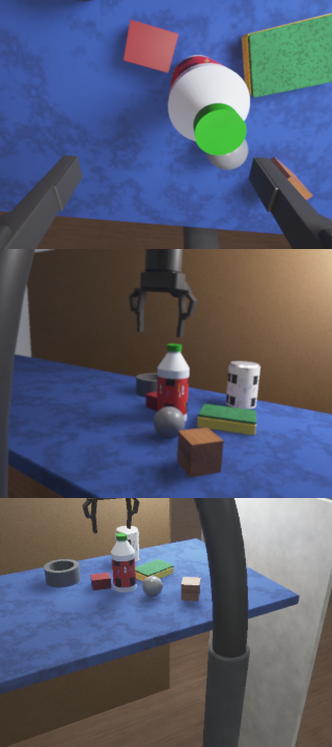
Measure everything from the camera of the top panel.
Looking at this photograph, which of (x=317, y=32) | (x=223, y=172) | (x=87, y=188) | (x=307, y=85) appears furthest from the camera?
(x=87, y=188)

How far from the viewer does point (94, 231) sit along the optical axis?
1.797m

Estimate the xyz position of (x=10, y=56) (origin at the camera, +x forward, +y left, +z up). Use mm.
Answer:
(259, 210, 93)

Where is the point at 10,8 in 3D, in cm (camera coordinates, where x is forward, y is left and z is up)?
(23.6, 19.2, 14.3)

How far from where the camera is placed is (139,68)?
0.843 ft

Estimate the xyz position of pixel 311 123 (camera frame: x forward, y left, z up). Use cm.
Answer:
(27.5, -20.9, 0.1)

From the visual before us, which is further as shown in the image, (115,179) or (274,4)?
(115,179)

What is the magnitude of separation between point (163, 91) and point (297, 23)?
6.64 inches

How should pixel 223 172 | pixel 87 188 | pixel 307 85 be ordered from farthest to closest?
pixel 87 188
pixel 223 172
pixel 307 85

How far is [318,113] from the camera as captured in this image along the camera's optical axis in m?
0.268

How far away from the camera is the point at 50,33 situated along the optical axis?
0.245 metres

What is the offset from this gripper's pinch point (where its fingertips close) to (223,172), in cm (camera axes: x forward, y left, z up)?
(21.6, -9.5, -5.6)

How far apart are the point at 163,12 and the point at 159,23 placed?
0.012 meters

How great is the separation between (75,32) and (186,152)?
228 millimetres

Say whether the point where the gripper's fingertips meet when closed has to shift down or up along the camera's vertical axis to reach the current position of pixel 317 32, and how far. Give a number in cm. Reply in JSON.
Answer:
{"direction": "up", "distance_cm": 12.1}

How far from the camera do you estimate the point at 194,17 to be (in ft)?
0.753

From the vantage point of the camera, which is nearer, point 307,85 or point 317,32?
point 317,32

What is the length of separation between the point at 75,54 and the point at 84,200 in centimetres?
26.1

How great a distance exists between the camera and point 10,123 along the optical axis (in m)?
0.301

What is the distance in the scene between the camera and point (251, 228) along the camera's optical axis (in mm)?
365

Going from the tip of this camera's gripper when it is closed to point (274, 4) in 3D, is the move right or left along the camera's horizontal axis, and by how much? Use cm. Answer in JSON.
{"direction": "right", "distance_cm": 12.4}

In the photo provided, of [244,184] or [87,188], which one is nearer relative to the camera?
[244,184]

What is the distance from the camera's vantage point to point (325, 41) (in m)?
0.207

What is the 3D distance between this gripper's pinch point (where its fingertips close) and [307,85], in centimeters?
22.0

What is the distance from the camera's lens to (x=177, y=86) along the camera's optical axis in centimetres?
14.9

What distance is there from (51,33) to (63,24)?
0.021 meters

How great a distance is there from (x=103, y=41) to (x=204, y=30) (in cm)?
12.8
